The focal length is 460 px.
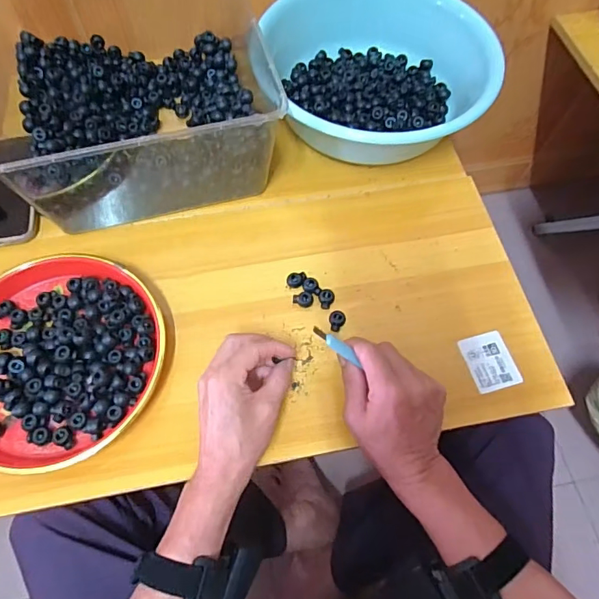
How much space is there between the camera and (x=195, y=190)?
519 millimetres

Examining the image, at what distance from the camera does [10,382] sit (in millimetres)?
442

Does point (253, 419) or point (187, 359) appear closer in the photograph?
point (253, 419)

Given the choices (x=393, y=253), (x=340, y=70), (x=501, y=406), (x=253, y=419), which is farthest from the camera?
(x=340, y=70)

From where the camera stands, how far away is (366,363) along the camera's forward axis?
16.49 inches

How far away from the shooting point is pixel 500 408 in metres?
0.48

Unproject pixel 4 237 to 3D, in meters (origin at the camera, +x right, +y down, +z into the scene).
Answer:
(-0.340, -0.072, 0.521)

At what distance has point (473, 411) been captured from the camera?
477 millimetres

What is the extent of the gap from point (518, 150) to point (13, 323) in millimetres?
964

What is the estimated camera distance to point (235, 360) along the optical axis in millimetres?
406

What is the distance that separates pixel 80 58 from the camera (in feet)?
1.84

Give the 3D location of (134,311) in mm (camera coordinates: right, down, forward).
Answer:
(-173, 13, 481)

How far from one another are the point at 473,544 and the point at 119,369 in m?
0.35

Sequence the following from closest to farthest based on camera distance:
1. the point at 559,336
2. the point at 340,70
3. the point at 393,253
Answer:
the point at 393,253
the point at 340,70
the point at 559,336

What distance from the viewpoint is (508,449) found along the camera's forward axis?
1.944ft

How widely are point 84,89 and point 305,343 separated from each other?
415mm

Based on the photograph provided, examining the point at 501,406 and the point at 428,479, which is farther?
the point at 501,406

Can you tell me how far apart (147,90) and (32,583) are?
607mm

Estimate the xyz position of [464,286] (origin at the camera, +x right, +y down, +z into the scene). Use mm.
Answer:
(185, -15, 528)

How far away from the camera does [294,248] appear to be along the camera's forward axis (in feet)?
1.87

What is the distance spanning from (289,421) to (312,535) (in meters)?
0.34

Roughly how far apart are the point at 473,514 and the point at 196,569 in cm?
22.6

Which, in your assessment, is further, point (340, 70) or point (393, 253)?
point (340, 70)
